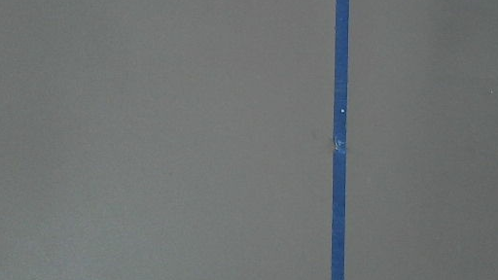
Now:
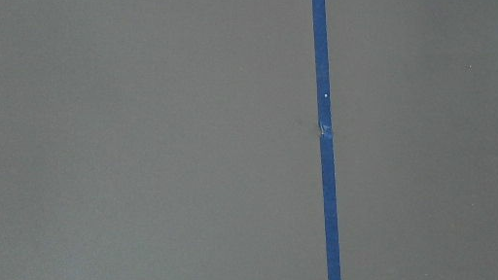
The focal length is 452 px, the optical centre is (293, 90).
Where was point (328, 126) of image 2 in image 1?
[342, 142]
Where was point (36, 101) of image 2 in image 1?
[49, 95]
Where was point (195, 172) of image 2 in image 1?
[205, 178]
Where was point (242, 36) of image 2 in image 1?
[262, 44]
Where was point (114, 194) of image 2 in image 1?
[122, 194]
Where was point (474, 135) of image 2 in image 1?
[489, 161]
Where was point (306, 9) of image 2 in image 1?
[329, 21]
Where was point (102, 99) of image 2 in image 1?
[116, 98]
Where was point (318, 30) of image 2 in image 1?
[339, 44]
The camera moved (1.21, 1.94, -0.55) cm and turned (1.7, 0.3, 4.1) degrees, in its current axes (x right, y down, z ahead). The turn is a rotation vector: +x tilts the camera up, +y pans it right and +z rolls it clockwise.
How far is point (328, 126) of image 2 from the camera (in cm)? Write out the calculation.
Match in image 1: (342, 142)
Lens distortion: small
Without the rotation = (342, 142) rotated by (-1.7, -0.3, -4.1) degrees = (344, 152)
Disparity in y = 152 − 126 = 26 px
Pixels from centre = 152 − 90 = 62 px
Depth = (focal length × move down − pixels from centre × move ahead) / disparity = (452 × 1.94 − 62 × (-0.55)) / 26 = (876.88 − (-34.1)) / 26 = 910.98 / 26 = 35.0 cm
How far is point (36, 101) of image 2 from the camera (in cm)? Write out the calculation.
Match in image 1: (49, 95)
Lens distortion: small
Without the rotation = (49, 95) rotated by (-1.7, -0.3, -4.1) degrees = (47, 126)
Disparity in y = 126 − 101 = 25 px
Pixels from centre = 126 − 90 = 36 px
Depth = (focal length × move down − pixels from centre × move ahead) / disparity = (452 × 1.94 − 36 × (-0.55)) / 25 = (876.88 − (-19.8)) / 25 = 896.68 / 25 = 35.9 cm
